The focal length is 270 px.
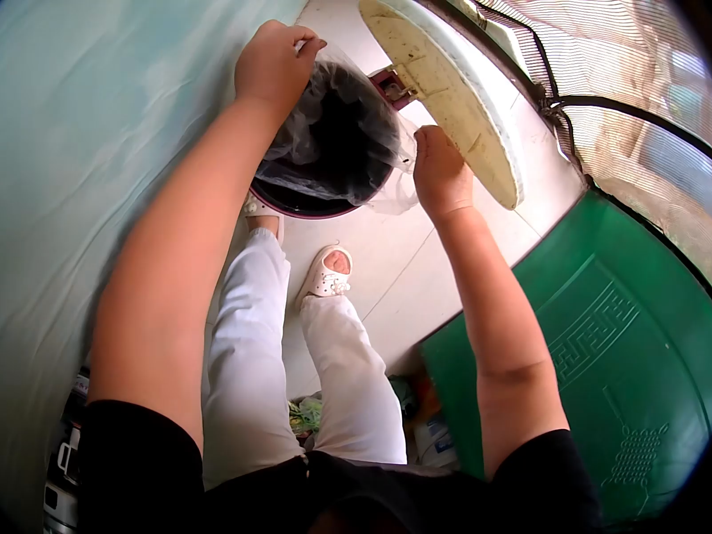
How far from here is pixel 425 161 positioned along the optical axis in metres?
0.290

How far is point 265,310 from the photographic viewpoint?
1.403ft

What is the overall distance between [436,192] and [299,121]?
16.6 centimetres

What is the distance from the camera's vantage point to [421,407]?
1.057m

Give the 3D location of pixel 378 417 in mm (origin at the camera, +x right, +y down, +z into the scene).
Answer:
(39, 236, 383)

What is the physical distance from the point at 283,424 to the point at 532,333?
34.5cm

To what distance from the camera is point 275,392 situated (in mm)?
343

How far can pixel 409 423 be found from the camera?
113.0 centimetres

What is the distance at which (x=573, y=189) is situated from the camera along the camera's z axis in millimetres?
730

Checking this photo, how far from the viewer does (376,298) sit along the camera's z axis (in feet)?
2.718

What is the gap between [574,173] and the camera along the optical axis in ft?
2.283

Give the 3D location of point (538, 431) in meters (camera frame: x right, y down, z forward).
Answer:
(0.160, 0.142, 0.163)

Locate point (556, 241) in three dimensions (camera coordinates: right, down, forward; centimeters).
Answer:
(71.3, -8.0, 77.3)

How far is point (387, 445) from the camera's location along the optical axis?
36.9 cm

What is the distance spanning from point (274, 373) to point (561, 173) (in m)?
0.992
